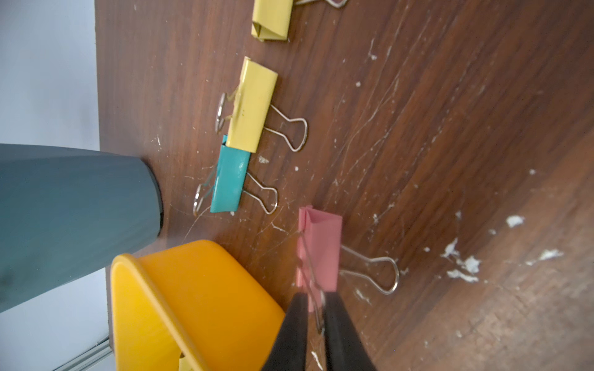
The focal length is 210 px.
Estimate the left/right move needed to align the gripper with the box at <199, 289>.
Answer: My estimate is 0.071 meters to the left.
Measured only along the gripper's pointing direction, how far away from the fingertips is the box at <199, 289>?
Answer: Approximately 0.031 meters.
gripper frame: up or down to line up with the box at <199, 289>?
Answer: It's down.
